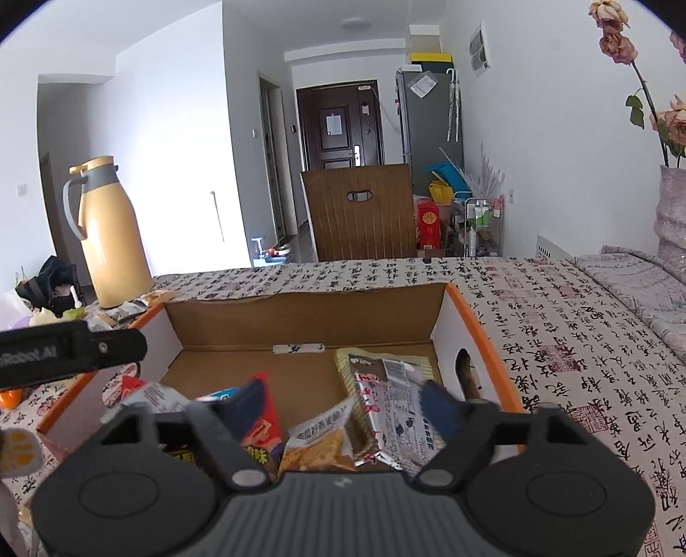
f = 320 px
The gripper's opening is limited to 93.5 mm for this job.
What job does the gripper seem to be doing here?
It seems to be picking up or packing snack packets in an open cardboard box on a table.
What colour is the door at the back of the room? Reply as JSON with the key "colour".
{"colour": "dark brown"}
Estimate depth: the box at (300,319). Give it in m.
0.33 m
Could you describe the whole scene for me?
A dark gripper reaches toward an open cardboard box holding several packets, on a table covered with a cloth printed with dark characters. A tall jug stands to the left and a vase of flowers to the right. Behind the table are a chair, white walls and a dark door.
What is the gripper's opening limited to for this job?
The gripper's opening is limited to 93.5 mm.
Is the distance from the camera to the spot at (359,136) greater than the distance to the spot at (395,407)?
yes
